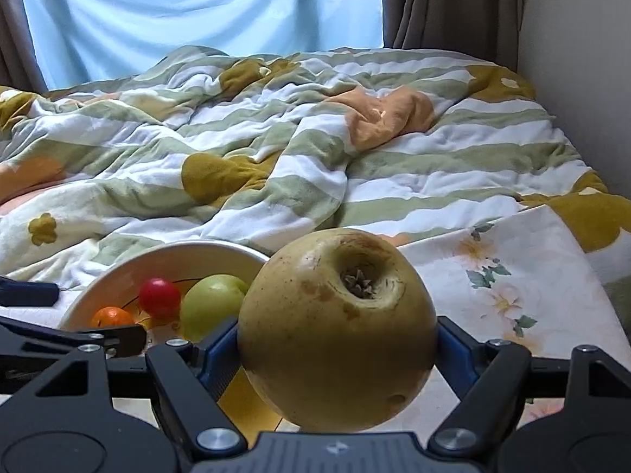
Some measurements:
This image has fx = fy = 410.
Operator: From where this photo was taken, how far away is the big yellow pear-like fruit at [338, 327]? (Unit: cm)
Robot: 10.1 centimeters
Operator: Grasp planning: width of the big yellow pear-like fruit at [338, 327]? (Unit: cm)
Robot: 5.9 centimeters
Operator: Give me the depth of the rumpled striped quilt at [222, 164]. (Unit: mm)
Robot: 656 millimeters
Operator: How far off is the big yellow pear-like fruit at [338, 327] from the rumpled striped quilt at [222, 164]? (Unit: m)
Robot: 0.601 meters
